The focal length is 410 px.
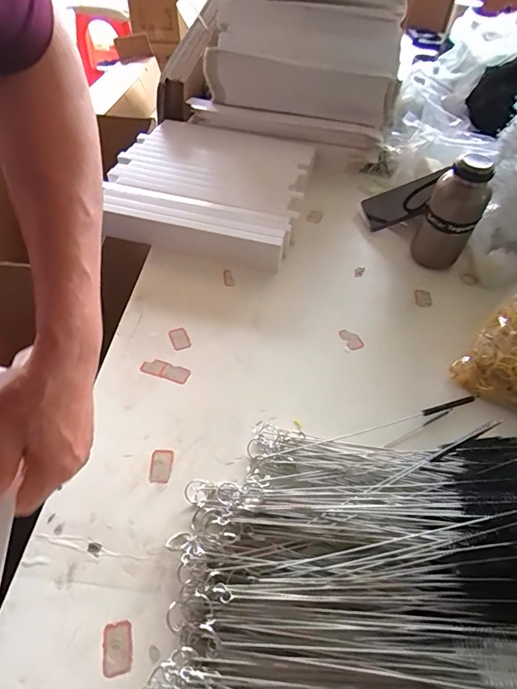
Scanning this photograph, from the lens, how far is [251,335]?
0.567 metres

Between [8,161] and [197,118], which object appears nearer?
[8,161]

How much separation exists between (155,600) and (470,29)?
1156 millimetres

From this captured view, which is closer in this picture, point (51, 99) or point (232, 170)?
point (51, 99)

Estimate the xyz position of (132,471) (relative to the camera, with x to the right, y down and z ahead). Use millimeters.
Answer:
(-134, 135, 439)

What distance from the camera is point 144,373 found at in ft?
1.683

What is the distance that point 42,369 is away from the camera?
294 mm

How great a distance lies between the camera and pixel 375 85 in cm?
76.1

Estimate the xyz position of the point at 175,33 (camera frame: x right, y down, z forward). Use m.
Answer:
(-0.410, -1.540, 2.053)

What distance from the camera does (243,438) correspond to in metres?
0.466

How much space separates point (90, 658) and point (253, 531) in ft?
0.534

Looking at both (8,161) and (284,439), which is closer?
(8,161)

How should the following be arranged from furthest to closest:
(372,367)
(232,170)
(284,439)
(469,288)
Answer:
(232,170)
(469,288)
(372,367)
(284,439)

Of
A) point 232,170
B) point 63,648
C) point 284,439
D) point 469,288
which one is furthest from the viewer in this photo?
point 232,170

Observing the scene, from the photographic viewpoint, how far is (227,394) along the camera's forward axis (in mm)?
499

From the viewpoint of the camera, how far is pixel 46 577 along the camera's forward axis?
37.1 cm

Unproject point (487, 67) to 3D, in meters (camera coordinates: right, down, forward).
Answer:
(0.454, -0.550, 0.824)

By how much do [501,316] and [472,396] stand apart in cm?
10.4

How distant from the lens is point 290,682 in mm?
315

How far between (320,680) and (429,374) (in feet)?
1.108

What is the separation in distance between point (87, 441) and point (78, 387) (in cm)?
4.6

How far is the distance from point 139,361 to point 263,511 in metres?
0.247

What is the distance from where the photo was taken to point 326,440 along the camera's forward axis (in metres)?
0.455
